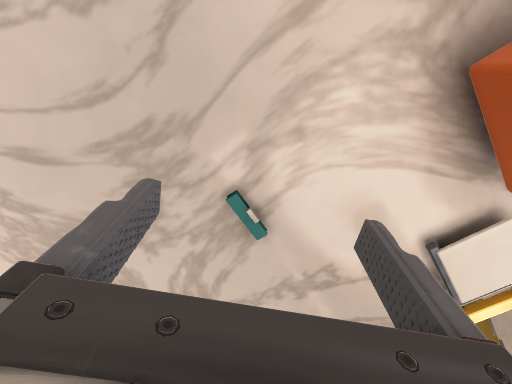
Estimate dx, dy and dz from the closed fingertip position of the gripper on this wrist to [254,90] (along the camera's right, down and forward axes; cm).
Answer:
(-0.5, -10.6, 10.0)

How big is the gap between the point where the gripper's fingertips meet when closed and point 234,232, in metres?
0.17

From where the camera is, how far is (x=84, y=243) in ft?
0.29

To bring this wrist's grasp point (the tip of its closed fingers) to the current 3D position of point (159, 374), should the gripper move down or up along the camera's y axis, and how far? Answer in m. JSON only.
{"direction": "down", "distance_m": 0.018}

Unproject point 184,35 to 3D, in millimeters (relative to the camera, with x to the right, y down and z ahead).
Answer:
(-61, -133, 235)

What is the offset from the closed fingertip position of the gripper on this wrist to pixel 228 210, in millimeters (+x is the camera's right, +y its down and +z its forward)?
(-34, 7, 151)

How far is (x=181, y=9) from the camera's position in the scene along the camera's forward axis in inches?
8.93

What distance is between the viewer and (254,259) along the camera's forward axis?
330 millimetres

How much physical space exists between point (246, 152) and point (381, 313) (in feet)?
0.92

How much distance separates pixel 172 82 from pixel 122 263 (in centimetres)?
19.2

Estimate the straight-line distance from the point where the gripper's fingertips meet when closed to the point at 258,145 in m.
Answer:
0.13

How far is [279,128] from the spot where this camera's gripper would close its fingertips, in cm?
13.7

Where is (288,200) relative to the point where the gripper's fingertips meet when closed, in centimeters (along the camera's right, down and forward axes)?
(3.1, -0.4, 14.5)

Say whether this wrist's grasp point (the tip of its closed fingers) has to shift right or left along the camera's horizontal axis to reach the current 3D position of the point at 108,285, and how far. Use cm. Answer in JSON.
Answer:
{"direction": "left", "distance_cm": 3.6}

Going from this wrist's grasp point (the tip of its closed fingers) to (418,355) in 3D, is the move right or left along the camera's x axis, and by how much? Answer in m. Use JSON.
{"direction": "right", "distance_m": 0.032}

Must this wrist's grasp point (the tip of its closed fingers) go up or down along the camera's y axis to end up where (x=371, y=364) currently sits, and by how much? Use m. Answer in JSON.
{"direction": "down", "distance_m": 0.022}

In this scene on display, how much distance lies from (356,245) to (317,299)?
0.745 feet

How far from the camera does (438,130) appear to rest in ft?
0.87

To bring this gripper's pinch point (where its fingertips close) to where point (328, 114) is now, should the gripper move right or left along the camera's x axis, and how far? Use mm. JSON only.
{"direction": "right", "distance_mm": 65}

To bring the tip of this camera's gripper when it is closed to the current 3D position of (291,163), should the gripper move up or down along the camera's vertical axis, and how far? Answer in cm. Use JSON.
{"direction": "up", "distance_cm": 4.2}
